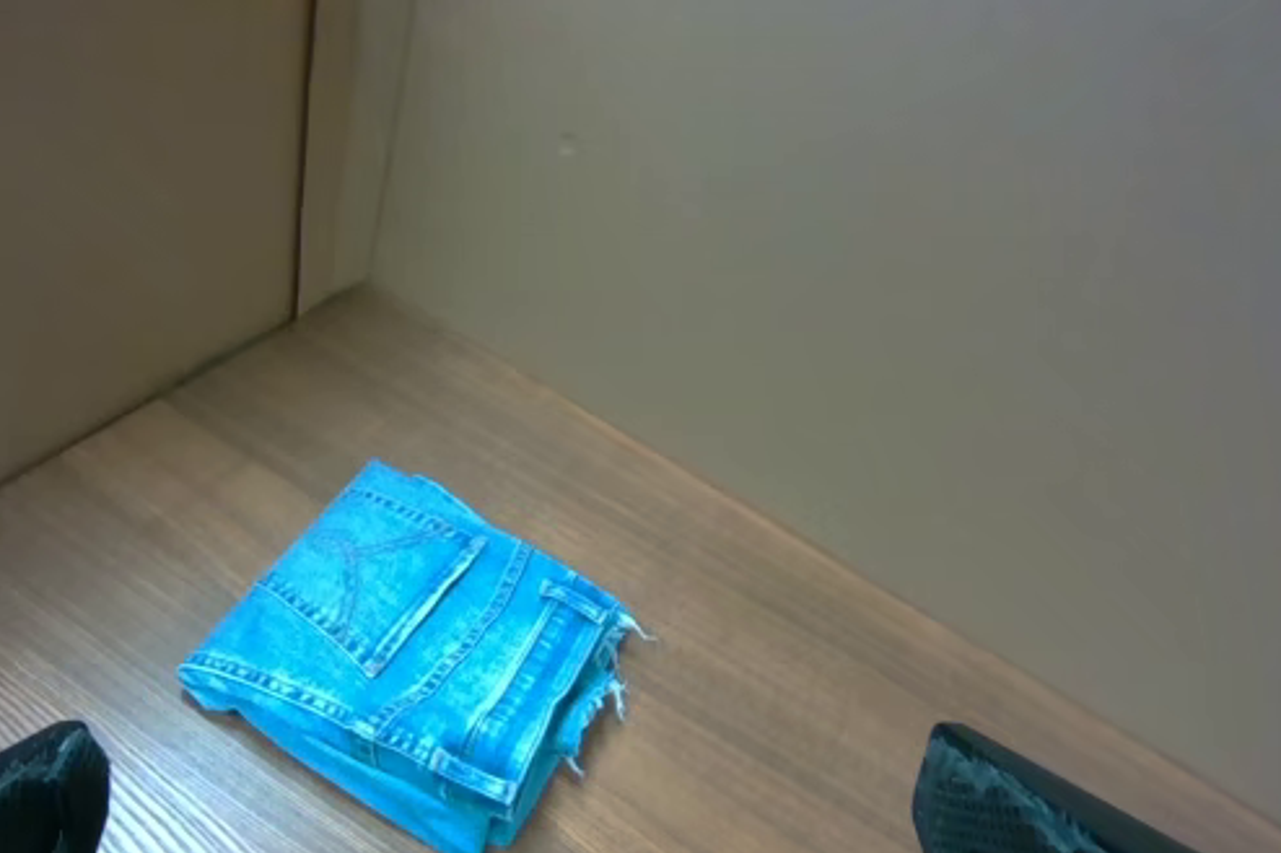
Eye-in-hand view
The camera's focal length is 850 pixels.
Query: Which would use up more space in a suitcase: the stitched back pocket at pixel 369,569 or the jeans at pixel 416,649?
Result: The jeans.
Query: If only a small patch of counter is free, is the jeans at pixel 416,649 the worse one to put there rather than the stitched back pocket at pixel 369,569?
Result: Yes.
